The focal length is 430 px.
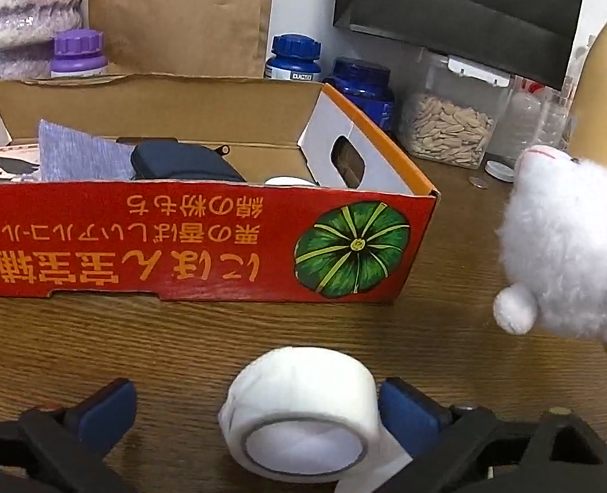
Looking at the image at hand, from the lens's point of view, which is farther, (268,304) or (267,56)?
(267,56)

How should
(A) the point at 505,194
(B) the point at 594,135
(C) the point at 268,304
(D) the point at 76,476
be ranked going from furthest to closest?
(A) the point at 505,194
(B) the point at 594,135
(C) the point at 268,304
(D) the point at 76,476

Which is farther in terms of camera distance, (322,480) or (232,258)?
(232,258)

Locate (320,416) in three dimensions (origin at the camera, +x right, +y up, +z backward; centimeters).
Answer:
(0.5, -4.7, -11.2)

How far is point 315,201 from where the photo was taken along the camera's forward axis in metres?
0.189

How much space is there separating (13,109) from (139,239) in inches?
10.62

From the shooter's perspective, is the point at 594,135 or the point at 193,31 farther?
the point at 193,31

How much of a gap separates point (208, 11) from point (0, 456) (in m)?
0.430

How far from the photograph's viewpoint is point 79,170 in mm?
254

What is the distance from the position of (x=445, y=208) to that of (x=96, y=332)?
0.298m

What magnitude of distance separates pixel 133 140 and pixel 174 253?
225 mm

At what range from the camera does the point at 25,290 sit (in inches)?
7.29

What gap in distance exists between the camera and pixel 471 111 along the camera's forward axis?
43.6cm

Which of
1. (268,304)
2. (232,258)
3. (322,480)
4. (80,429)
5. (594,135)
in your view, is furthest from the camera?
(594,135)

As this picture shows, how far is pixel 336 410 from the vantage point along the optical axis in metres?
0.114

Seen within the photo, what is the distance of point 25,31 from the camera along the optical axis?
333 millimetres

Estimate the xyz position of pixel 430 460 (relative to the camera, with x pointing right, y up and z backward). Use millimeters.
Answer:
(25, -40, -72)

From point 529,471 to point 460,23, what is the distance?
0.420 m

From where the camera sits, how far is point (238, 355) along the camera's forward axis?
0.189m

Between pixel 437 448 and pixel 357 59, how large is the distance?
0.503m

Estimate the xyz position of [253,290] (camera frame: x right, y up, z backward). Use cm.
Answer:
(-2.5, -2.2, -21.4)

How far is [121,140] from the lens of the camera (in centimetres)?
36.2

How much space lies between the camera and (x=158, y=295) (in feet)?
0.676
